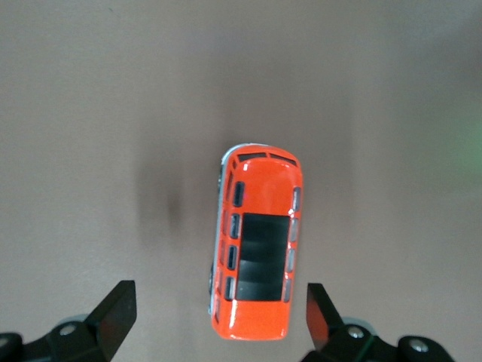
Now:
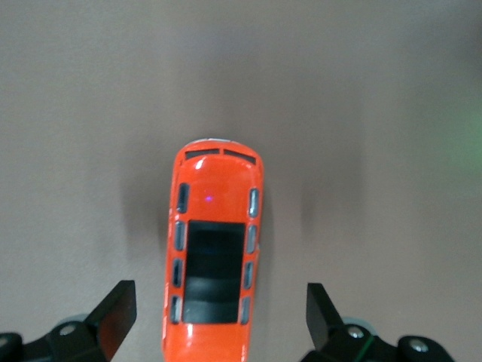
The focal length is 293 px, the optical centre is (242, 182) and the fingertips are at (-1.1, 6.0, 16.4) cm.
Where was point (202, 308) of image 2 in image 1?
[252, 287]
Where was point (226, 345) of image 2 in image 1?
[271, 319]
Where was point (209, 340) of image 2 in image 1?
[257, 315]
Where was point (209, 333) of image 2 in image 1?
[257, 309]
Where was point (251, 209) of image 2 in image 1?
[294, 204]
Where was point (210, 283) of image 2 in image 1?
[259, 266]
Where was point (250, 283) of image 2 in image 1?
[292, 267]
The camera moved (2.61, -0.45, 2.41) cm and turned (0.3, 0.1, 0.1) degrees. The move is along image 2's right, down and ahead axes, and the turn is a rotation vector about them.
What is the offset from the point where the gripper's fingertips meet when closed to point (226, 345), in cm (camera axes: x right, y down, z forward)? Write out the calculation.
In image 1: (271, 319)
Lens distortion: small
With the camera's turn undone = (271, 319) rotated by (-0.3, -0.1, -0.1) degrees = (271, 321)
Disparity in x = 271 − 226 = 45 px
Pixels from centre = 271 − 242 = 29 px
Depth = (focal length × move right − pixels from centre × move ahead) ÷ disparity = (293 × 2.61 − 29 × 2.41) ÷ 45 = (764.73 − 69.89) ÷ 45 = 694.84 ÷ 45 = 15.4 cm
Right of the camera = (x − centre x) × depth ÷ focal length = (226 − 242) × 15.4 ÷ 293 = -0.8 cm
Down from the camera = (y − centre y) × depth ÷ focal length = (345 − 182) × 15.4 ÷ 293 = 8.6 cm
Offset = (right, down, depth) − fingertips = (-0.8, 8.6, 15.4) − (-1.1, 6.0, 16.4) = (0.3, 2.6, -1.0) cm
Is that point where the fingertips would close? no
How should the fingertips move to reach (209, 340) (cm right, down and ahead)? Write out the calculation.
In image 1: (257, 315)
Lens distortion: small
With the camera's turn undone = (257, 315) rotated by (-0.3, -0.1, -0.1) degrees = (257, 317)
Disparity in x = 257 − 209 = 48 px
Pixels from centre = 257 − 242 = 15 px
Depth = (focal length × move right − pixels from centre × move ahead) ÷ disparity = (293 × 2.61 − 15 × 2.41) ÷ 48 = (764.73 − 36.15) ÷ 48 = 728.58 ÷ 48 = 15.2 cm
Right of the camera = (x − centre x) × depth ÷ focal length = (209 − 242) × 15.2 ÷ 293 = -1.7 cm
Down from the camera = (y − centre y) × depth ÷ focal length = (340 − 182) × 15.2 ÷ 293 = 8.2 cm
Offset = (right, down, depth) − fingertips = (-1.7, 8.2, 15.2) − (-1.1, 6.0, 16.4) = (-0.6, 2.2, -1.2) cm
Is that point where the fingertips would close? no
